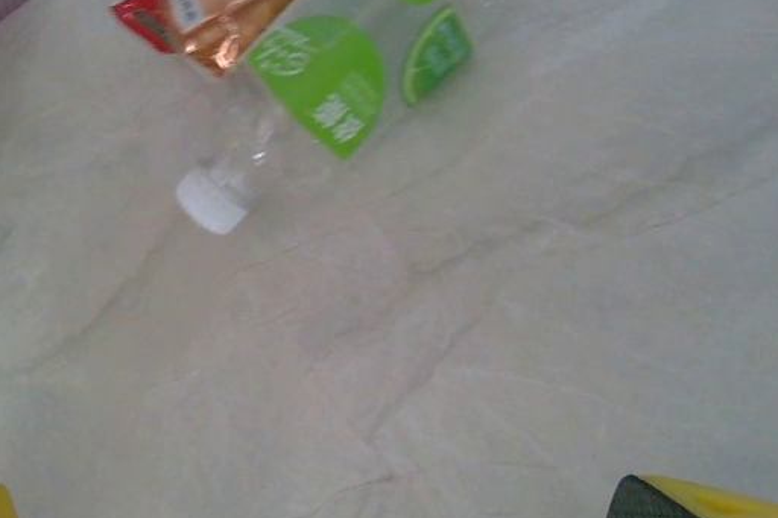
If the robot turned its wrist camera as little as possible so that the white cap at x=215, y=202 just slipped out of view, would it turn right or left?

right

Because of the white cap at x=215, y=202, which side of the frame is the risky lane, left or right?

left

